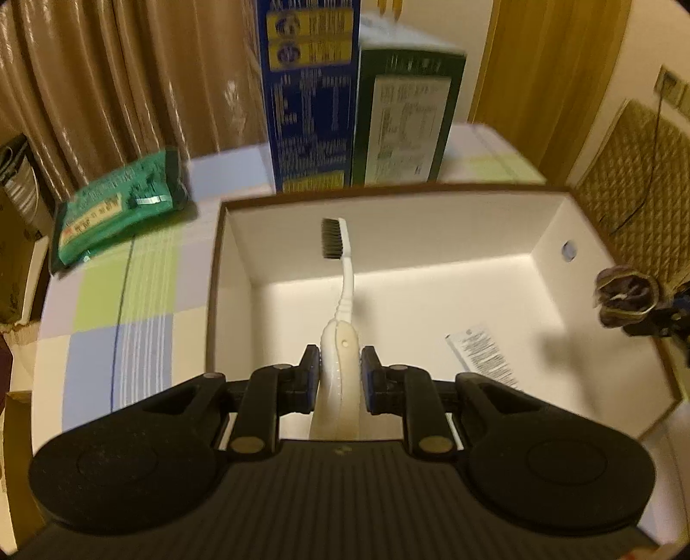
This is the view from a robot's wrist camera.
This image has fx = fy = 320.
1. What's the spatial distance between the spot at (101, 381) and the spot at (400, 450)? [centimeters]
approx 32.9 centimeters
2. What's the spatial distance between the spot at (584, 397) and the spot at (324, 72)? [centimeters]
approx 41.6 centimeters
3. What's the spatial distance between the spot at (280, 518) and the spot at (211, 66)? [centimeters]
approx 136.7 centimeters
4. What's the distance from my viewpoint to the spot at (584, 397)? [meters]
0.249 meters, roughly.
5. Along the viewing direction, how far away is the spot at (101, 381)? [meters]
Roughly 0.249 meters.
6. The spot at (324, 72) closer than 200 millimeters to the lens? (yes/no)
no
